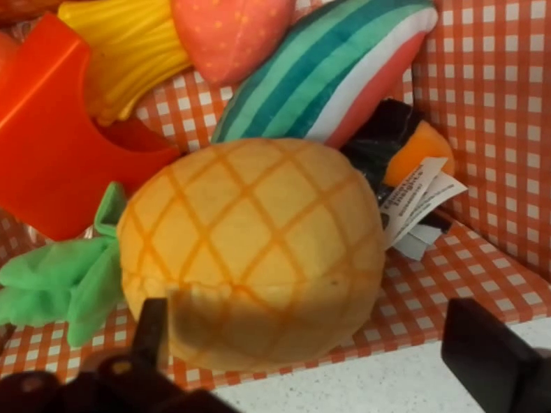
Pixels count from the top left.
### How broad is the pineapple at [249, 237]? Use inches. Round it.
4

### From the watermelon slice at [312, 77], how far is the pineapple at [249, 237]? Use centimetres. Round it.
8

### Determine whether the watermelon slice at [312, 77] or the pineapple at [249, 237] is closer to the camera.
pineapple

